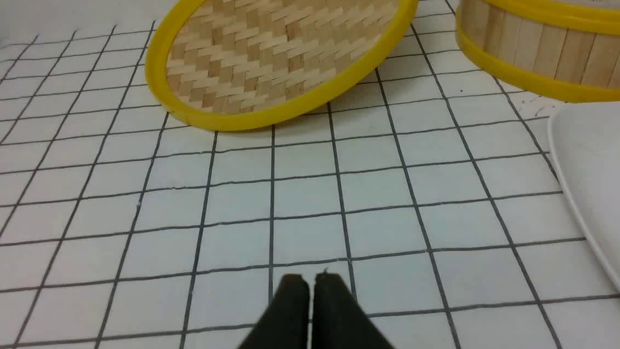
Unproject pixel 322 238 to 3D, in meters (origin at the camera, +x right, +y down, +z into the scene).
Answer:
(0.008, 0.041, 0.314)

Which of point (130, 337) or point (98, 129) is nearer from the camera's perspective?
point (130, 337)

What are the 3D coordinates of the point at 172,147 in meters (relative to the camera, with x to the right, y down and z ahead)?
(-0.113, -0.022, 0.403)

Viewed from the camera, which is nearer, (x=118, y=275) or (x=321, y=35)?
(x=118, y=275)

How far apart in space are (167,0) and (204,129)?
249 millimetres

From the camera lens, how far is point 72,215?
351 mm

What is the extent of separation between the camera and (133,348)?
0.265 metres

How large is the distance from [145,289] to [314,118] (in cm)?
19.6

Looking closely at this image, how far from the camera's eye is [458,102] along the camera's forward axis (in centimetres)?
41.2

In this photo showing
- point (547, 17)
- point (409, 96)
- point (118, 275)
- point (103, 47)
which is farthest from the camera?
point (103, 47)

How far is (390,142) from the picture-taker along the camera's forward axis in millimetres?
381

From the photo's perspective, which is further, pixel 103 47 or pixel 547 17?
pixel 103 47

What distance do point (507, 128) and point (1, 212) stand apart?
1.257 ft

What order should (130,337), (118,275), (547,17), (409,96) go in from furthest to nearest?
1. (409,96)
2. (547,17)
3. (118,275)
4. (130,337)

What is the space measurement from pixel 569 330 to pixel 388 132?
0.630 feet

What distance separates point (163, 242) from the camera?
0.324 meters

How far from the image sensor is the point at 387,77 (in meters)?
0.452

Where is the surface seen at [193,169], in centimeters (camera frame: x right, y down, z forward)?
(-9.0, -0.4, 37.9)

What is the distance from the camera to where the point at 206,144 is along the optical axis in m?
0.402

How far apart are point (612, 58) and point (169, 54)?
15.08 inches

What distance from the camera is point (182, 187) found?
365mm

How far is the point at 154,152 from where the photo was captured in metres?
0.400

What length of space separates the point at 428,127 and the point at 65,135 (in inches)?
12.20
